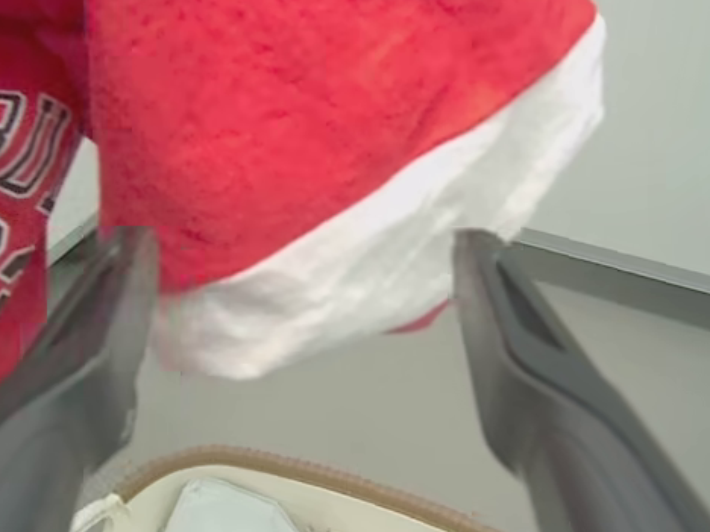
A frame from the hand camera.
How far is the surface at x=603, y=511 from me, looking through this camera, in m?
It's about 0.072 meters away.
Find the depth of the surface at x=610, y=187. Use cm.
Its depth is about 69.2 centimeters.
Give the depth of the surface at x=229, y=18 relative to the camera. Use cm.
Depth: 12.6 centimeters.
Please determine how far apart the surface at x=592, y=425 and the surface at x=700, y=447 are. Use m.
Looks like 0.653 meters.
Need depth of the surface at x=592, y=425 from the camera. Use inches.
3.1 inches from the camera.
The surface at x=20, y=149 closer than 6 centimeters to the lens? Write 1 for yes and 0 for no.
0
